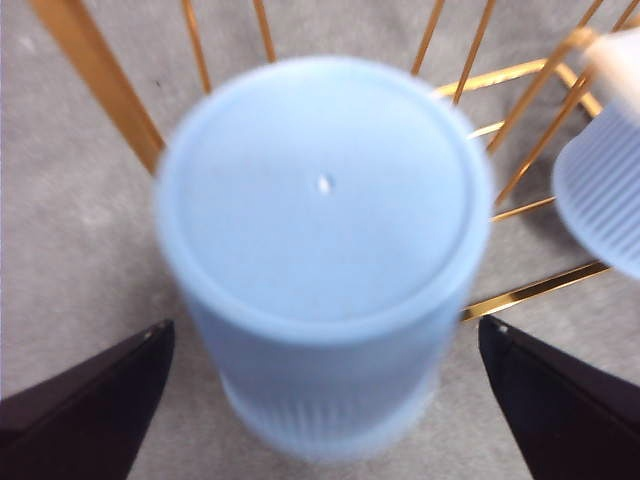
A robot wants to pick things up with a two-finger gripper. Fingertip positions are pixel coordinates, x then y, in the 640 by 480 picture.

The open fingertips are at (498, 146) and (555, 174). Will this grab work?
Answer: No

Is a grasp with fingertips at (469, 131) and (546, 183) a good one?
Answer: No

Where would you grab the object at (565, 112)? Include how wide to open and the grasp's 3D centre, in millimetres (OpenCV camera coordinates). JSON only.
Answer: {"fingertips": [[536, 88], [589, 134]], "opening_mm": 42, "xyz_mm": [140, -77, 272]}

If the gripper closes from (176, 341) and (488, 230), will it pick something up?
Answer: Yes

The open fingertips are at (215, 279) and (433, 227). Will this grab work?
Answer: No

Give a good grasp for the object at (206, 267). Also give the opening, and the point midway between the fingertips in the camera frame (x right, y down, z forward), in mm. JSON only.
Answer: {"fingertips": [[155, 326], [499, 233]], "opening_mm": 85, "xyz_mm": [2, 9, 108]}

